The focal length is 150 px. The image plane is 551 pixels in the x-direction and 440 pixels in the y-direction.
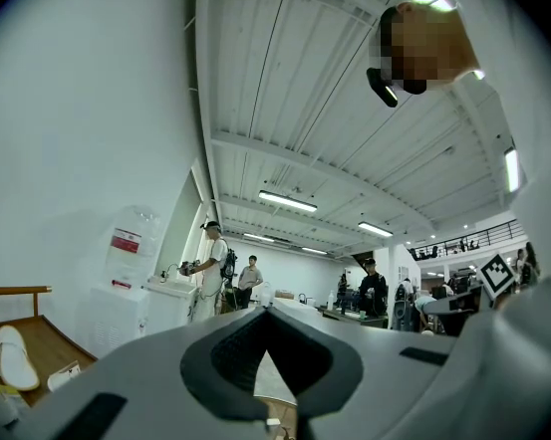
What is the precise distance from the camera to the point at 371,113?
1497mm

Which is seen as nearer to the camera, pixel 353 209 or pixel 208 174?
pixel 208 174

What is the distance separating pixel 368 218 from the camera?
3.87 m

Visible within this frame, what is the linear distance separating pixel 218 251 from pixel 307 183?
2.14 meters

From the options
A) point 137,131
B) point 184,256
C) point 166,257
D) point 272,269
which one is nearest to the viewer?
point 137,131

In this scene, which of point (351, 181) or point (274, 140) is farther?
point (351, 181)

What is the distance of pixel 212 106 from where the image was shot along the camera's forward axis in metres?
1.62

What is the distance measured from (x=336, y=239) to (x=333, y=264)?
46.36 inches

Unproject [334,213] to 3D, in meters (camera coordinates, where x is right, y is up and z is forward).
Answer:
(1.590, 0.187, 3.977)

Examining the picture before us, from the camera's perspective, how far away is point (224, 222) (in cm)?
483.9

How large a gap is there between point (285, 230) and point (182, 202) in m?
3.50

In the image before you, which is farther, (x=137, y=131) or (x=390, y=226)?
(x=390, y=226)

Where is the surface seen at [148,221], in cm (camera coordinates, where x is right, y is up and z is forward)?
(-74.7, 0.3, 72.6)

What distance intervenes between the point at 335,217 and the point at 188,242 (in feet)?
12.82

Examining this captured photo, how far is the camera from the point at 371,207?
335.5 centimetres

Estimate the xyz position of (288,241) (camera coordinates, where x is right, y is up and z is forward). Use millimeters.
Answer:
(452, -739, 5171)

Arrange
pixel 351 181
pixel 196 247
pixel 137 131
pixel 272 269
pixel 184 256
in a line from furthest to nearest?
pixel 272 269 → pixel 196 247 → pixel 184 256 → pixel 351 181 → pixel 137 131

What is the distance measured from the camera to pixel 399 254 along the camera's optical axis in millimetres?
4840

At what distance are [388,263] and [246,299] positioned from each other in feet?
17.39

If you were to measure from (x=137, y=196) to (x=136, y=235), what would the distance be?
59.8cm

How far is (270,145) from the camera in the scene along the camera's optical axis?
2.20 metres

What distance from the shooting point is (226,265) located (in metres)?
1.99

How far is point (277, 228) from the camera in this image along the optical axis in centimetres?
514.9
